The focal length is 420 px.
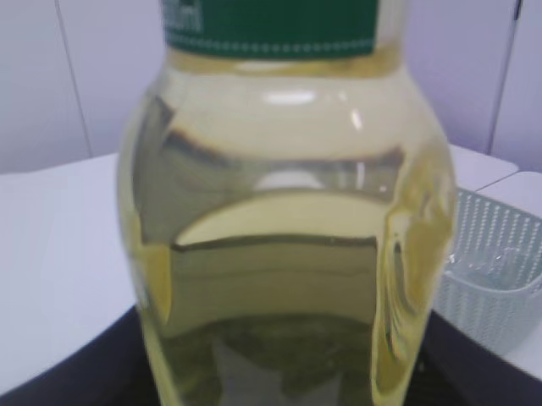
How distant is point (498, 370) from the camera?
0.071 meters

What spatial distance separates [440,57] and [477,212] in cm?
56.2

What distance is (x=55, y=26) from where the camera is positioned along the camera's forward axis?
853 mm

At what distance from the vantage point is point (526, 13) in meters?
0.753

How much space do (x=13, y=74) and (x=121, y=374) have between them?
3.135 ft

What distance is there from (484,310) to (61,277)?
46.9cm

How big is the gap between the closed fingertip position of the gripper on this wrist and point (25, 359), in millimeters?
398

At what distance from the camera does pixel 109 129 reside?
974 millimetres

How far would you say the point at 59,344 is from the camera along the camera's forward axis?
0.423 m

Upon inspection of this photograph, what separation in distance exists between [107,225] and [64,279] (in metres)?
0.128

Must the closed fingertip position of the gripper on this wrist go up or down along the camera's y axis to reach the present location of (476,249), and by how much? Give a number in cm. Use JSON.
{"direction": "down", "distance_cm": 3.5}

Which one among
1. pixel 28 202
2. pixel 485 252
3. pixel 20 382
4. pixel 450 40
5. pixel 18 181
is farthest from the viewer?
pixel 450 40

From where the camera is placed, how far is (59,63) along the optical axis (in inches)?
34.61

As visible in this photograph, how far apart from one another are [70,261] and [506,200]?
2.086ft

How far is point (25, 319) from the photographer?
1.508ft

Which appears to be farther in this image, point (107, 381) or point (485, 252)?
point (485, 252)

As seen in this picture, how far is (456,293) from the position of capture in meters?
0.341

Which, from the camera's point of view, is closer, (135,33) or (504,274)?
(504,274)

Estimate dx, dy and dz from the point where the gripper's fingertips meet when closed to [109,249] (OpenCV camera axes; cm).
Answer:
(-22.4, 5.1, 45.4)

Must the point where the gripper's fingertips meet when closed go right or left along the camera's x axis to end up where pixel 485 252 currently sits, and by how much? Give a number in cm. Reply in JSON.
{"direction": "right", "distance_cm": 22.9}

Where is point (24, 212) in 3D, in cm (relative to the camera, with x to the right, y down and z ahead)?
(-40.1, 3.9, 68.5)

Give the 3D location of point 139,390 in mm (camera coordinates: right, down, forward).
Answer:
(-23, 36, 75)

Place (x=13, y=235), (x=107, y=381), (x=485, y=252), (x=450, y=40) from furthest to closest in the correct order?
(x=450, y=40)
(x=13, y=235)
(x=485, y=252)
(x=107, y=381)

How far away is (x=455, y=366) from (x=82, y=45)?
98.2cm

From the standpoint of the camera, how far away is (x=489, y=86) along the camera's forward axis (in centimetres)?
84.1

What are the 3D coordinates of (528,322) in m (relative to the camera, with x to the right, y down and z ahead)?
(0.219, 0.114, 0.357)

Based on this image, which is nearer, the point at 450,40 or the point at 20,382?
the point at 20,382
